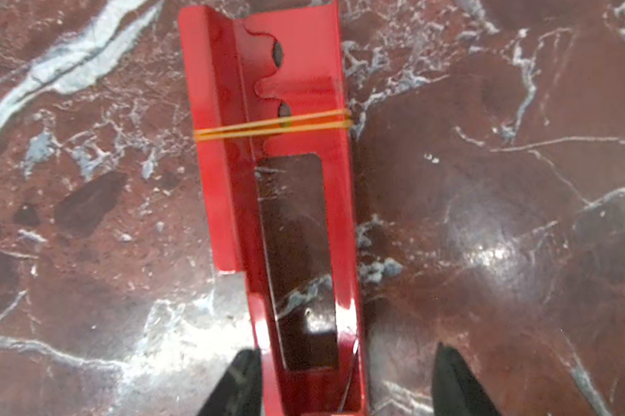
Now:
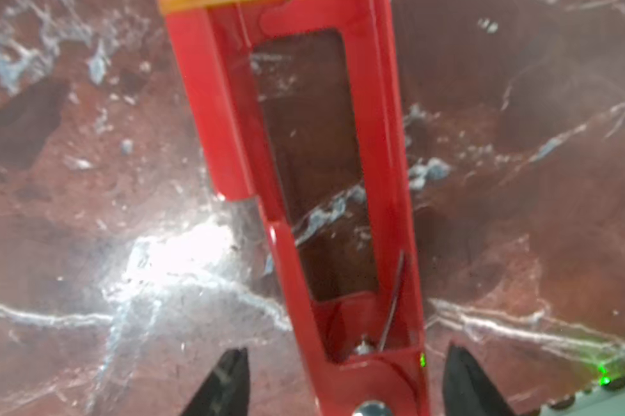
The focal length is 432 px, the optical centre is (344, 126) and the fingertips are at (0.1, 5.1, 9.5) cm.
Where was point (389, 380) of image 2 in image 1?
out of view
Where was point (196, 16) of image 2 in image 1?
[215, 144]
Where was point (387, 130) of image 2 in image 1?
[347, 231]
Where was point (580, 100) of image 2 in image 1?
[506, 221]
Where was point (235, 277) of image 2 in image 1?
[226, 341]
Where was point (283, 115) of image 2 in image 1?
[275, 213]
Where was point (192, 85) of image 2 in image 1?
[207, 188]
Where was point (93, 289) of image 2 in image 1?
[116, 339]
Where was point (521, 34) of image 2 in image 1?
[457, 167]
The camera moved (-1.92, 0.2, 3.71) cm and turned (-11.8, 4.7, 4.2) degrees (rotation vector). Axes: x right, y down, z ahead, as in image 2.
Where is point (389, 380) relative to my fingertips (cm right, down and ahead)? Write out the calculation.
Same point in image 1: out of view, so can't triangulate
Estimated depth: about 10.0 cm
Right of the camera: about 1.0 cm
Down from the camera: about 5.5 cm
Offset = (right, down, depth) - fingertips = (1.0, 5.5, 10.0) - (0.1, 5.1, 9.5) = (0.9, 0.4, 0.5) cm
Between the fingers? yes
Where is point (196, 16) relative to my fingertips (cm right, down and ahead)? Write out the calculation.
Same point in image 1: (215, 144)
Lens distortion: small, but non-square pixels can throw off triangulation
Estimated depth: about 8.0 cm
Right of the camera: about -2.8 cm
Down from the camera: about -1.9 cm
Offset = (right, down, depth) - fingertips = (-2.8, -1.9, 8.0) - (0.1, 5.1, 9.5) = (-2.9, -7.0, -1.5) cm
Between the fingers? no
